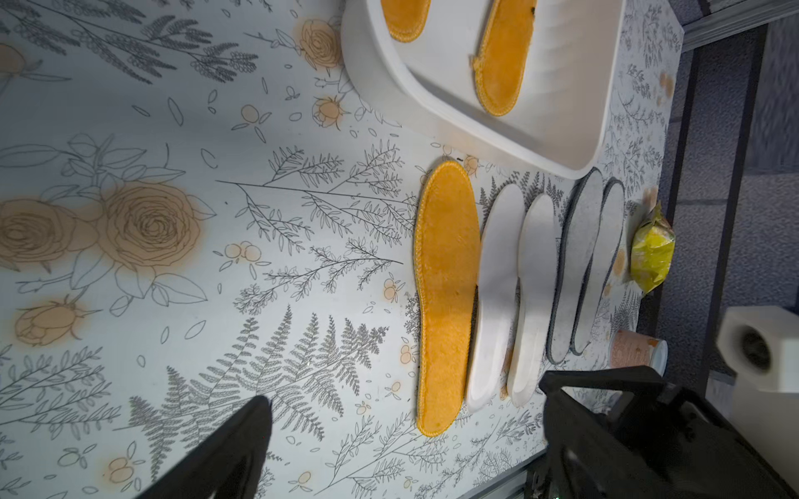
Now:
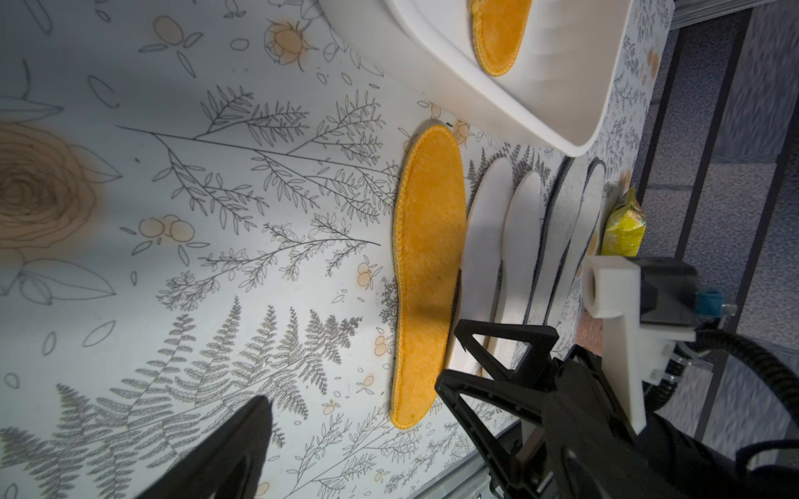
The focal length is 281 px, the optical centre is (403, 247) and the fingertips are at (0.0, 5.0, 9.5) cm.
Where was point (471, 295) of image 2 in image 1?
[490, 310]
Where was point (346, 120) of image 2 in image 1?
[373, 163]
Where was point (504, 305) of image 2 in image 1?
[524, 321]
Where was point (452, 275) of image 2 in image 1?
[469, 291]
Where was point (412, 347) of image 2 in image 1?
[434, 356]
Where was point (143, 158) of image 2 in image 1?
[230, 201]
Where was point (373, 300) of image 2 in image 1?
[398, 312]
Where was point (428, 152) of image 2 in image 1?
[441, 184]
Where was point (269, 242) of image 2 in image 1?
[314, 261]
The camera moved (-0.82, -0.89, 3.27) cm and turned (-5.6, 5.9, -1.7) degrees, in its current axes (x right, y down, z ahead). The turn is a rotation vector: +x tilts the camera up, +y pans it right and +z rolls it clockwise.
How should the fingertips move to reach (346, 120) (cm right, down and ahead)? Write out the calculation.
In image 1: (373, 163)
Lens distortion: small
With the camera's turn undone = (373, 163) rotated by (5.6, -5.9, 1.7) degrees = (345, 129)
Parallax in y = 129 - 120 = 9 px, too small to triangulate
Depth ≈ 16.8 cm
Right of the camera ≈ -3.4 cm
Down from the camera ≈ -7.1 cm
Offset = (right, down, depth) - fingertips = (-3.4, -7.1, 16.8) - (0.0, 5.0, 9.5) = (-3.4, -12.1, 7.3) cm
Between the fingers? no
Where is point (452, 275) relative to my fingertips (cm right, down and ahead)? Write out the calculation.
In image 1: (469, 291)
Lens distortion: small
With the camera's turn undone = (469, 291) rotated by (5.6, -5.9, 1.7) degrees = (438, 264)
Parallax in x = 438 - 452 = -14 px
Pixels from centre = 438 - 403 = 35 px
Depth = (focal length · move right - pixels from centre · move ahead) / parallax = (281 · (-0.82) - 35 · 3.27) / (-14) = (-230.42 - 114.45) / (-14) = -344.87 / (-14) = 24.6 cm
Right of the camera ≈ 4.3 cm
Down from the camera ≈ 2.3 cm
Offset = (right, down, depth) - fingertips = (4.3, 2.3, 24.6) - (0.0, 5.0, 9.5) = (4.3, -2.7, 15.1) cm
Between the fingers? no
